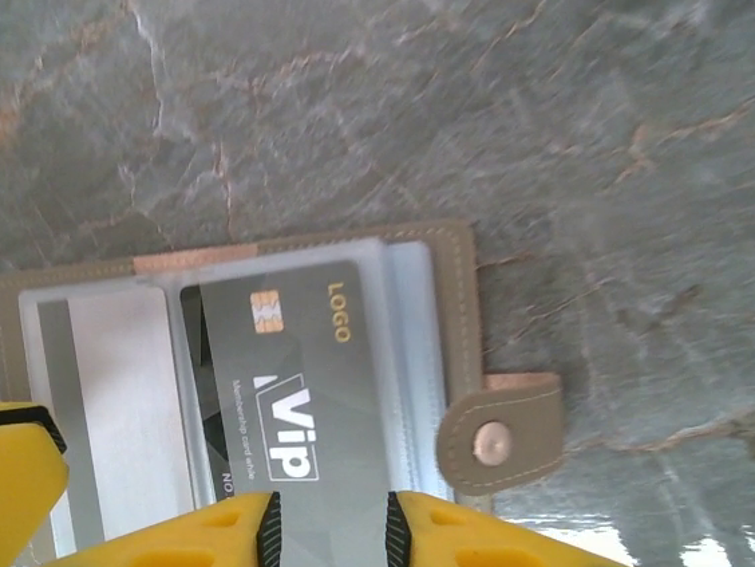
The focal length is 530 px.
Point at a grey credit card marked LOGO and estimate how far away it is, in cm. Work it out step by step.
Pixel: (289, 434)
Endpoints: (281, 383), (295, 481)
Span in pixels = √((295 − 281)² + (481 − 383)²) = 99 px
True span ≈ 2.8 cm
Distance = focal length × true span / span in pixels = 530 × 2.8 / 99 = 15.0 cm
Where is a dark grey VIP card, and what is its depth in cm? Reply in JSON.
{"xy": [287, 331], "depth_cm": 14.2}
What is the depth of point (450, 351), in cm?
13.6
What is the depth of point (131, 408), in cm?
16.3
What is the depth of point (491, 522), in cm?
7.6
